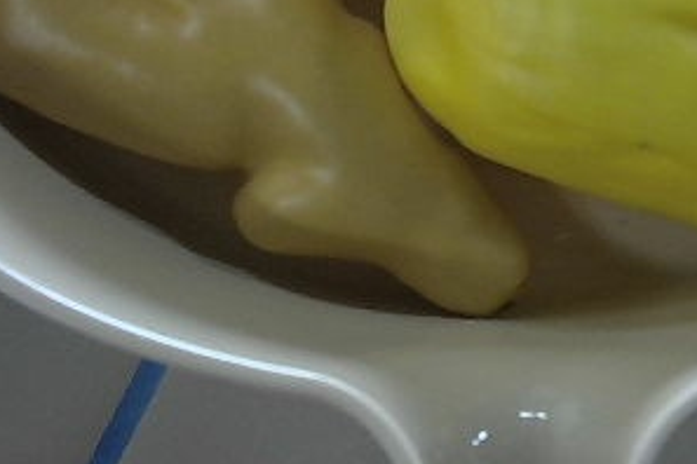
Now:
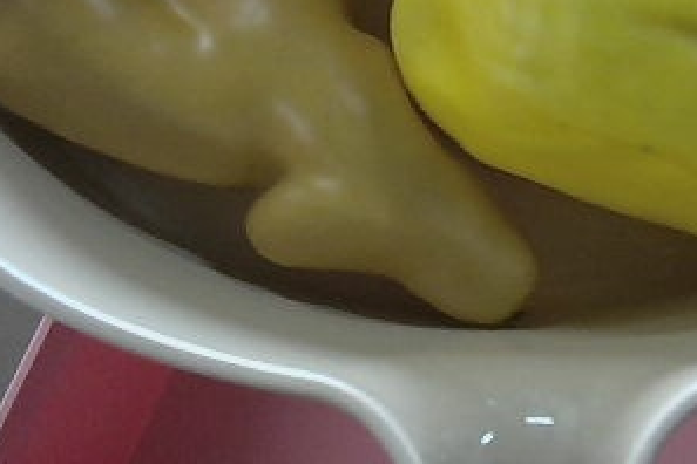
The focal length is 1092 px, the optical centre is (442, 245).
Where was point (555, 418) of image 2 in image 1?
moved
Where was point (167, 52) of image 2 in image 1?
moved
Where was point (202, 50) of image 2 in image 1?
moved
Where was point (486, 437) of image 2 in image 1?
moved
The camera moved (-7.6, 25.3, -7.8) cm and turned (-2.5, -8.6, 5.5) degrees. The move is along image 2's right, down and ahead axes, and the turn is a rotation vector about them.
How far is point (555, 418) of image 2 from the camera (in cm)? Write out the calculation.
Same point in image 1: it moved, so can't triangulate
Estimated depth ≈ 12.9 cm
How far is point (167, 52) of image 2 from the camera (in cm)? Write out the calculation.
Same point in image 1: it moved, so can't triangulate
Estimated depth ≈ 16.2 cm
